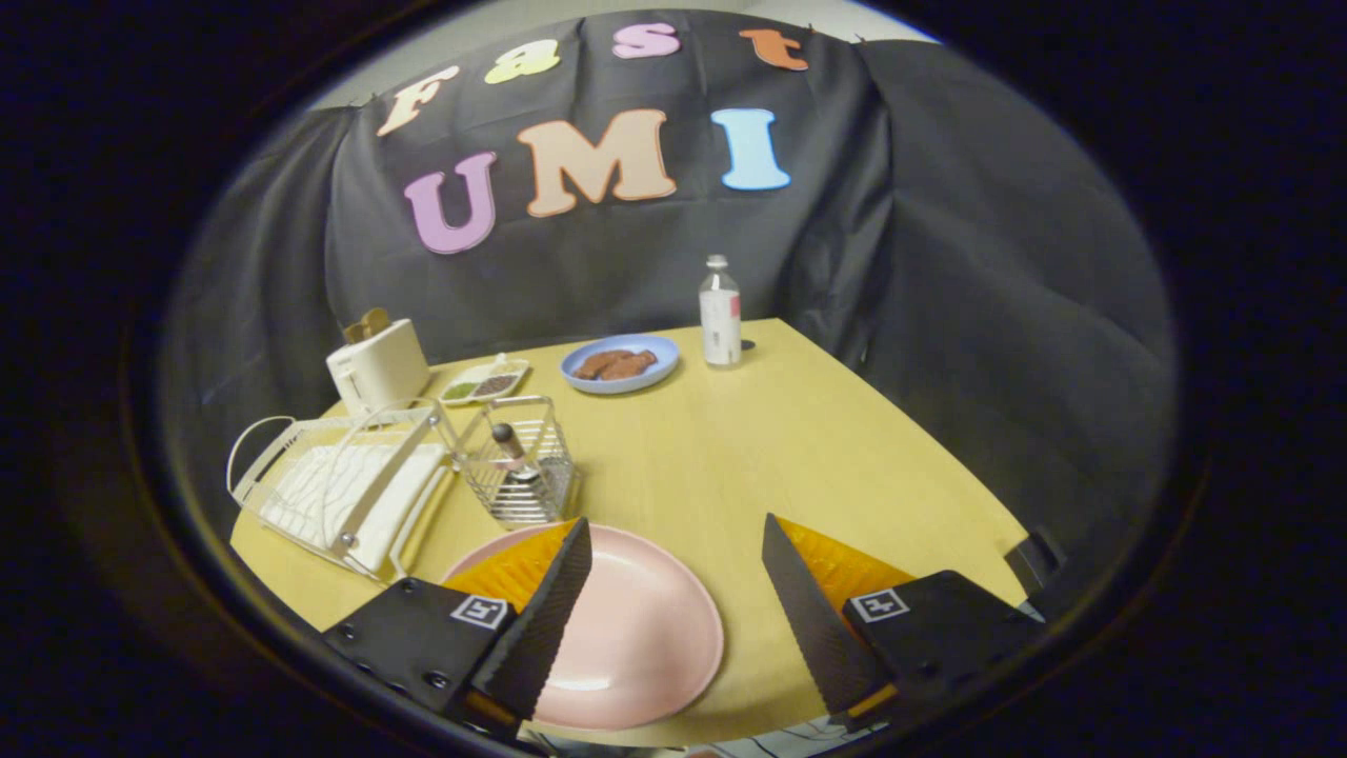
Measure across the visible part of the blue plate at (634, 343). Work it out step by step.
Real size ~ 20.9 cm
Edge pixels: (562, 371), (678, 358)
Apparent size = sqrt((678 - 562)**2 + (371 - 358)**2) = 117 px
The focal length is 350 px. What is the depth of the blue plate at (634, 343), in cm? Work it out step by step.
Distance from the camera = focal length * real size / apparent size = 350 * 20.9 / 117 = 62.5 cm
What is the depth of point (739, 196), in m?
0.69
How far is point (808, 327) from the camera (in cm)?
85.9
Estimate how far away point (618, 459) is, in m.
0.39
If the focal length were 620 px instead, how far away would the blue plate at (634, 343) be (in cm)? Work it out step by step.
Distance from the camera = focal length * real size / apparent size = 620 * 20.9 / 117 = 110.8 cm
